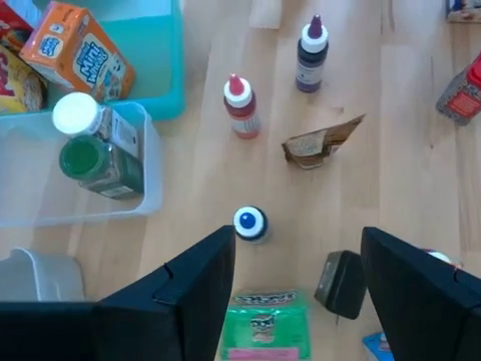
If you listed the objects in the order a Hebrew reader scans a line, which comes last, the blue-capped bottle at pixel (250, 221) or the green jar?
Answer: the green jar
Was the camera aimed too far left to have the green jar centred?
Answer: no
